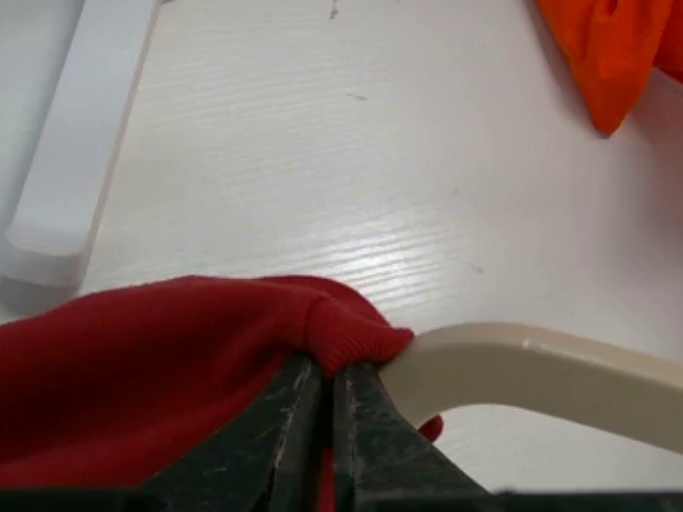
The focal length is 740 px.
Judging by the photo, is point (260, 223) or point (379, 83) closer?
point (260, 223)

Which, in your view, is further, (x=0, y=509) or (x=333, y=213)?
(x=333, y=213)

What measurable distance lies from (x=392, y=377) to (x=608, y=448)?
0.836 ft

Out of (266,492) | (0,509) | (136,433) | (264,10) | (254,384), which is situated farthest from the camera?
(264,10)

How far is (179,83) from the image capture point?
13.84 inches

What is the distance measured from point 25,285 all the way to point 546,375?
0.23 meters

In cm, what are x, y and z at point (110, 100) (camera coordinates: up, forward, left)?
(6.5, 31.6, 9.8)

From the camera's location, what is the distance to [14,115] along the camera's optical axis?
0.32 meters

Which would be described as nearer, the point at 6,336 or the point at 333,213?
the point at 6,336

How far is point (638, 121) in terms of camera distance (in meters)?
0.44

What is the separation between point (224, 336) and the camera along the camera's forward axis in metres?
0.16

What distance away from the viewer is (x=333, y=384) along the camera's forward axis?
0.12 m

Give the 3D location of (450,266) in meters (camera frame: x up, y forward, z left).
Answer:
(-0.005, 0.361, -0.054)

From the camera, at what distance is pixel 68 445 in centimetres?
17.7

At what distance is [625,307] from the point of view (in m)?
0.39

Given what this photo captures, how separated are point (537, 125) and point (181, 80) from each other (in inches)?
7.68

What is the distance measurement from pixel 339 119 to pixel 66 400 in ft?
0.77

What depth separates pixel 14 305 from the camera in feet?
0.96

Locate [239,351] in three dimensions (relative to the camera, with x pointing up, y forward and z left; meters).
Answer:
(-0.020, 0.155, 0.021)

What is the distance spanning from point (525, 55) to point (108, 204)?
253 mm

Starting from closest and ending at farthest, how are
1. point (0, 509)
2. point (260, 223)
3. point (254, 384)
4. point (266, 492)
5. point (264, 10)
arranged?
point (0, 509), point (266, 492), point (254, 384), point (260, 223), point (264, 10)

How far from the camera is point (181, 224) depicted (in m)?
0.33

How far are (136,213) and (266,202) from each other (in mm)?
58
